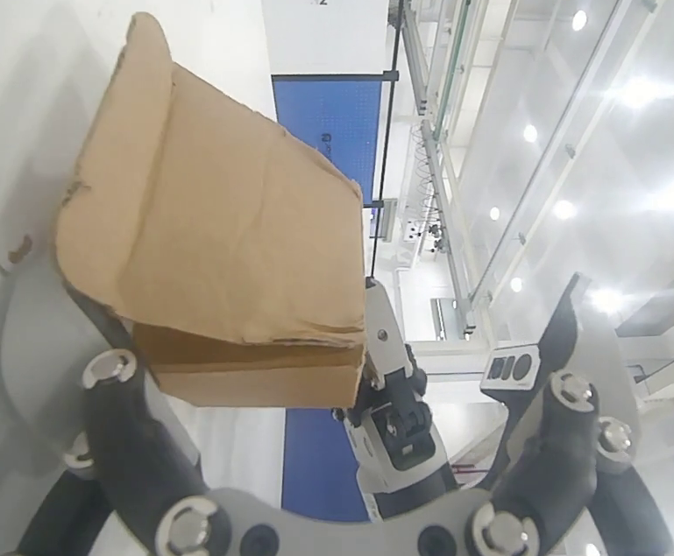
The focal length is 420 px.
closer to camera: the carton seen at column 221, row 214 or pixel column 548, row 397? pixel column 548, row 397
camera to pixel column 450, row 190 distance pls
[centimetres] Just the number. 677.4
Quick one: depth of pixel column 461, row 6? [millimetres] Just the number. 5299
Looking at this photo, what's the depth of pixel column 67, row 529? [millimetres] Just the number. 77
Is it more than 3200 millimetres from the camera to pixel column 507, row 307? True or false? True
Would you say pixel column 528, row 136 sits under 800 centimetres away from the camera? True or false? True
